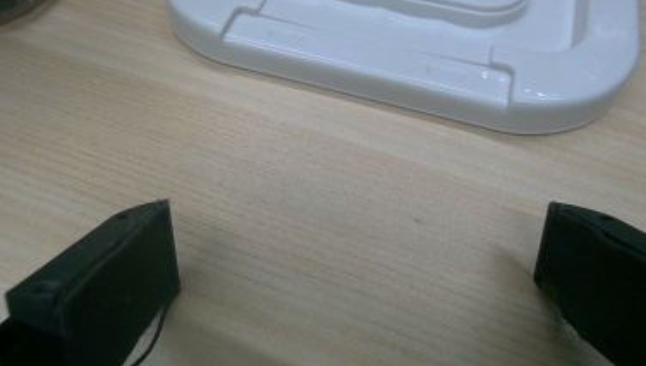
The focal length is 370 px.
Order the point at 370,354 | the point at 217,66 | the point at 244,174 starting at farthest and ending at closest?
the point at 217,66, the point at 244,174, the point at 370,354

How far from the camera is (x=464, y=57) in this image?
120mm

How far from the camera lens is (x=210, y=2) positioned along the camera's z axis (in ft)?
0.426

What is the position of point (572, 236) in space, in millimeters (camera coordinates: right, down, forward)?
(48, 10, 71)

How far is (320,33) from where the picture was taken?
12.4 centimetres

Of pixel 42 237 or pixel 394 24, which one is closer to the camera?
pixel 42 237

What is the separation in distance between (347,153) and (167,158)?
0.055 m

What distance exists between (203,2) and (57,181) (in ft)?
0.246

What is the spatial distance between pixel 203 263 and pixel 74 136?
0.204ft

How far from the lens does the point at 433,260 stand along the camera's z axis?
0.323 ft

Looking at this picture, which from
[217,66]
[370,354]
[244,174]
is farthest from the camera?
[217,66]

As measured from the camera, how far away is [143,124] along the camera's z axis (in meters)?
0.119

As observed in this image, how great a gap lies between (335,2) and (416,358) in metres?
0.118

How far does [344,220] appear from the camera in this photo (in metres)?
0.104

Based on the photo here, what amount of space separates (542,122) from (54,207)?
146 millimetres

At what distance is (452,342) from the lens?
89mm

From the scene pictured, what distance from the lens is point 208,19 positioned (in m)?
0.126

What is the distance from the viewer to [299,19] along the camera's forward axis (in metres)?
0.130

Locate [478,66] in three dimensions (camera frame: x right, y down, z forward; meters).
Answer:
(0.049, -0.036, 0.117)

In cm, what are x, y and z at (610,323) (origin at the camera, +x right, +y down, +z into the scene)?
(4.9, 2.4, 6.3)

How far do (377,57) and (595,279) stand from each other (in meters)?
0.084

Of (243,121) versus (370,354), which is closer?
(370,354)

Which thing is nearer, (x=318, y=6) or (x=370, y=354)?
(x=370, y=354)
